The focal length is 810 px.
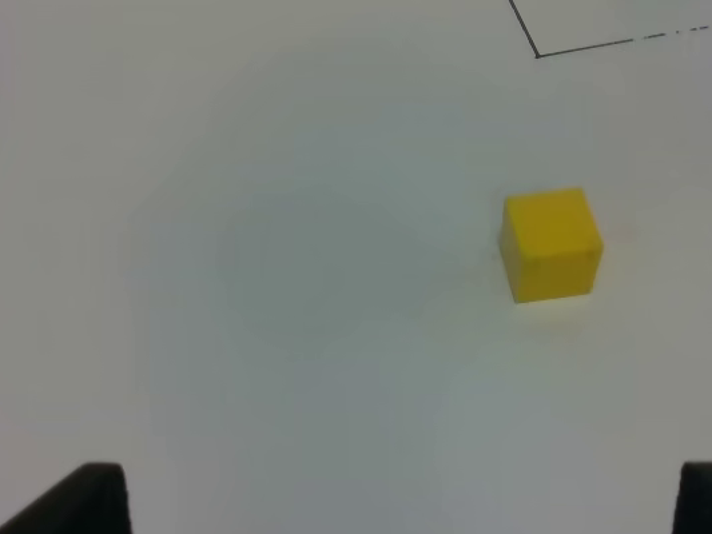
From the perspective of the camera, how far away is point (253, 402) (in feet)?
1.241

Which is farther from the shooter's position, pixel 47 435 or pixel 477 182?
pixel 477 182

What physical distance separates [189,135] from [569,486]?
30.5 centimetres

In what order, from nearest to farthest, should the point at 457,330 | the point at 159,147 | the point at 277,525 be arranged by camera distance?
1. the point at 277,525
2. the point at 457,330
3. the point at 159,147

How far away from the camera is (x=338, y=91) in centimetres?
52.7

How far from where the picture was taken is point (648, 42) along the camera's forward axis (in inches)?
21.70

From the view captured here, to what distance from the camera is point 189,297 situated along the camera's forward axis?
421 mm

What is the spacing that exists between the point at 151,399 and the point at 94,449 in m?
0.033

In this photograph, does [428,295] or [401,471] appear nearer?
[401,471]

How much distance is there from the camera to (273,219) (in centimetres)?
45.5

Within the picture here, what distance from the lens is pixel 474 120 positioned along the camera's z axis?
1.655 feet

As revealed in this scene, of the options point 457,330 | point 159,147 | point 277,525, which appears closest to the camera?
point 277,525

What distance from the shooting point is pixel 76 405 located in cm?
38.1

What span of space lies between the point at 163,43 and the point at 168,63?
23mm

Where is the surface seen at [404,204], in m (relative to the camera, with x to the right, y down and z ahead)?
(0.027, -0.035, 0.459)

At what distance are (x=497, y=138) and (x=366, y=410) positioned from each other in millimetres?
205

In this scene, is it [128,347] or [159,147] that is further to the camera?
[159,147]

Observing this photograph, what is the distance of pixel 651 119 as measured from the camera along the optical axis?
499 millimetres

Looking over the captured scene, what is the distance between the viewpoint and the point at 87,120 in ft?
1.689

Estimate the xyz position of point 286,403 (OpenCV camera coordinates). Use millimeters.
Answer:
(-32, 64, 377)

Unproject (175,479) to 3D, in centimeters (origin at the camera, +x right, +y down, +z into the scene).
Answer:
(-7.8, 9.3, 35.4)

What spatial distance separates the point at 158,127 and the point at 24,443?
21.8cm

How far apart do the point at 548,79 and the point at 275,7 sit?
20.3cm
